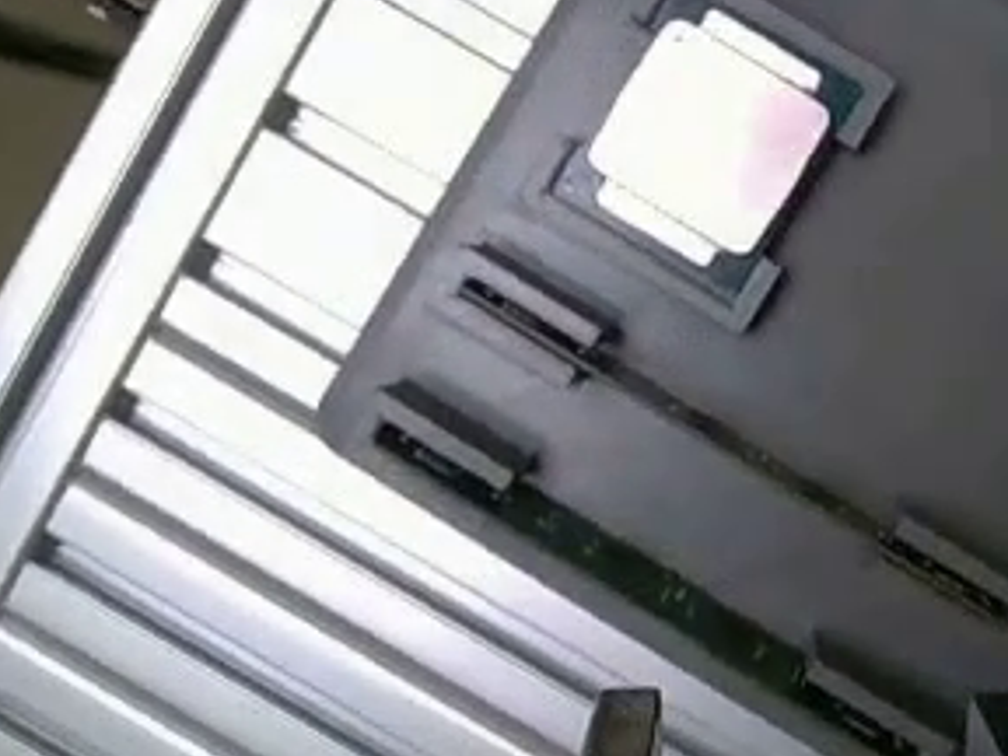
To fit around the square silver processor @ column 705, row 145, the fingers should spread 0.042 meters.
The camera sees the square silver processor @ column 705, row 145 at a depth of 0.296 meters.
